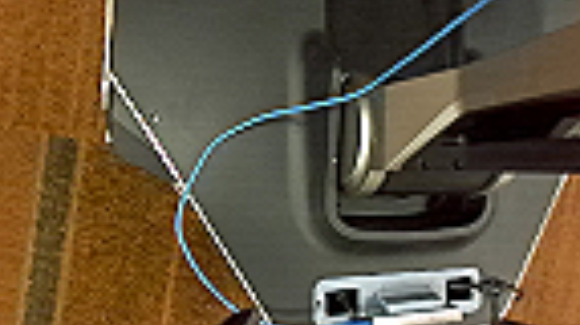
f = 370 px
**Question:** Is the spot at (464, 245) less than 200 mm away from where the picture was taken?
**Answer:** no

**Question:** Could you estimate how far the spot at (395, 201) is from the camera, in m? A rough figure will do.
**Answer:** Approximately 0.47 m.

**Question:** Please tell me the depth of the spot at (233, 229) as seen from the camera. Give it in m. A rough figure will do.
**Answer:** The spot at (233, 229) sits about 0.40 m away.

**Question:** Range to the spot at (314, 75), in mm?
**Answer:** Looks like 419 mm.

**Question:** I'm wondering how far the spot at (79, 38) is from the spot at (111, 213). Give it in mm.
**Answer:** I'd say 301 mm.

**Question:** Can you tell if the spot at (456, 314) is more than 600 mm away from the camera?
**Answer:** no

